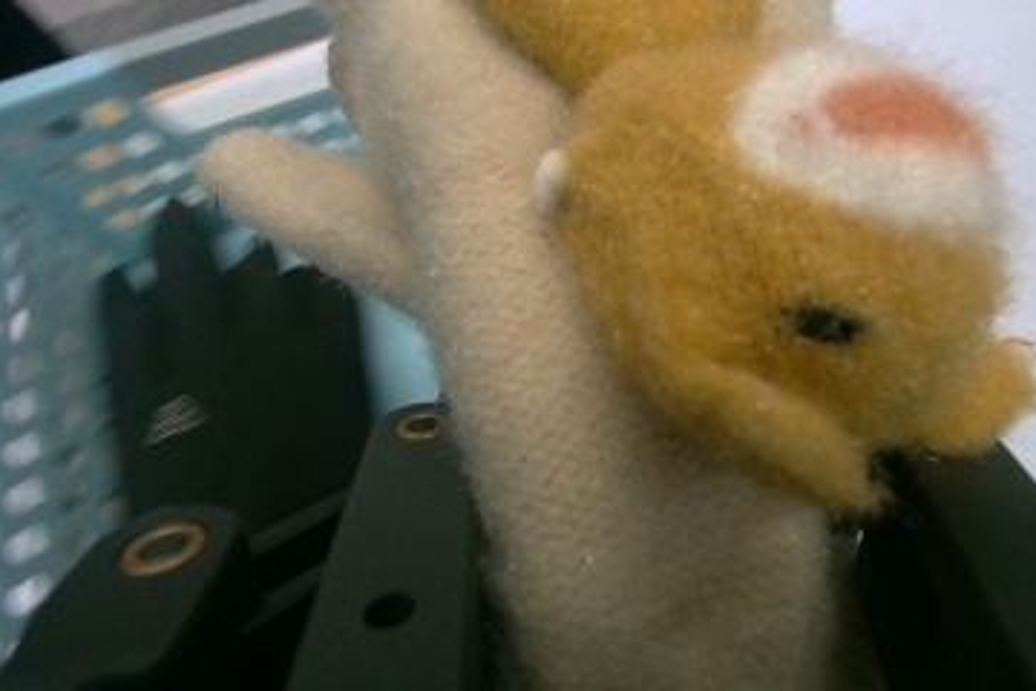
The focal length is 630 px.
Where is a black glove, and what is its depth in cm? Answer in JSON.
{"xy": [240, 407], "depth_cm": 21.4}
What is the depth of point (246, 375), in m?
0.219
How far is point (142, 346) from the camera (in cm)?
22.6
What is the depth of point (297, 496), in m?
0.201
